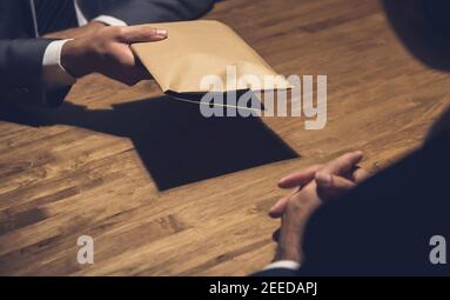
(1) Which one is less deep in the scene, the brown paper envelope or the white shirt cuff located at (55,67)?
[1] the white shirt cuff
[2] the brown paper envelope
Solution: 2
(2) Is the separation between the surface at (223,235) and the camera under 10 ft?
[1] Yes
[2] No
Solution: 1
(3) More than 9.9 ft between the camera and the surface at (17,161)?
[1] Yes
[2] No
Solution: 2
